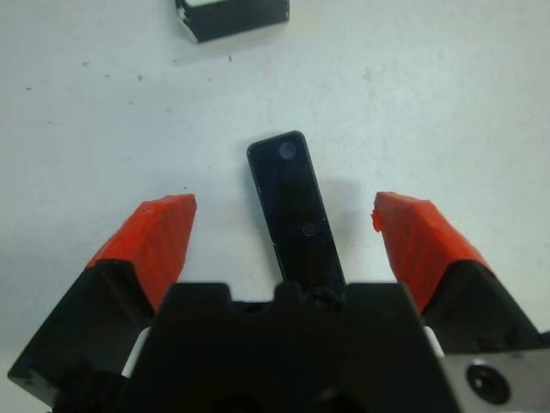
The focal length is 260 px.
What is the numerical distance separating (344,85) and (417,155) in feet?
0.16

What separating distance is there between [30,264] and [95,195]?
0.06 meters

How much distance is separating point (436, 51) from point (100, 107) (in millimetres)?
168

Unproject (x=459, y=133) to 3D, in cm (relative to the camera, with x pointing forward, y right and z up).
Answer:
(12.3, 8.5, 4.3)

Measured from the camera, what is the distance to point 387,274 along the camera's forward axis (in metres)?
0.13

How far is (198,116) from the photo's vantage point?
0.13 m

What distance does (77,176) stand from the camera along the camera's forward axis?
0.13 m

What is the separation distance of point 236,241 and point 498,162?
135 millimetres

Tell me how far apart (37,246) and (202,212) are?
0.307 feet

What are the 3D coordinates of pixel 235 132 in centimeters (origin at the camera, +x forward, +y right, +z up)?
(12.9, -2.4, 4.5)

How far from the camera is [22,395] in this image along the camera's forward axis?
0.15 m

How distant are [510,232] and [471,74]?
0.08 meters

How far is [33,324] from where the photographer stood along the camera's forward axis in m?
0.14

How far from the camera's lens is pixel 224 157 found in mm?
130

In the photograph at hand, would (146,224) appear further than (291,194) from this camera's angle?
No

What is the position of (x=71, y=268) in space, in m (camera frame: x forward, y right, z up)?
(0.137, -0.114, -0.025)

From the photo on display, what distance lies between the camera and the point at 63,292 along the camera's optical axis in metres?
0.14

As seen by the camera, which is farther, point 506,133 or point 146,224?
point 506,133

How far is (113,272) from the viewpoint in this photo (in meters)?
0.07

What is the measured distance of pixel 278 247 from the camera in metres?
0.12
